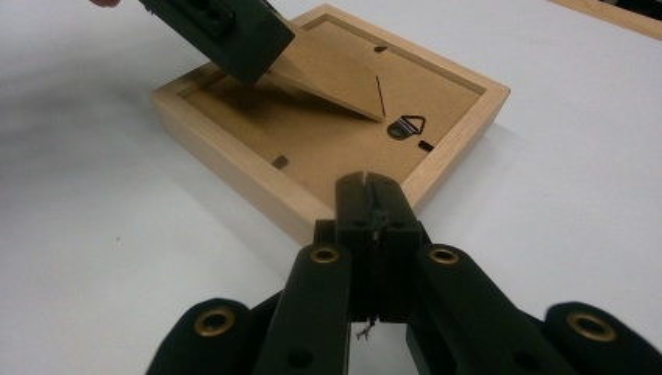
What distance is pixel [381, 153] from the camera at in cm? 13.0 centimetres
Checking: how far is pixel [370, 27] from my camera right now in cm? 19.0 centimetres
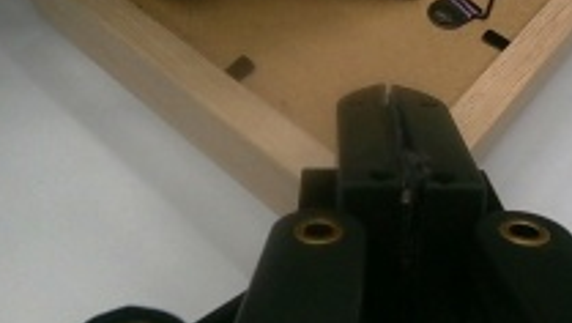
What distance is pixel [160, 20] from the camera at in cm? 14.1 centimetres
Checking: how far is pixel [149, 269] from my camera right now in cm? 13.7 centimetres
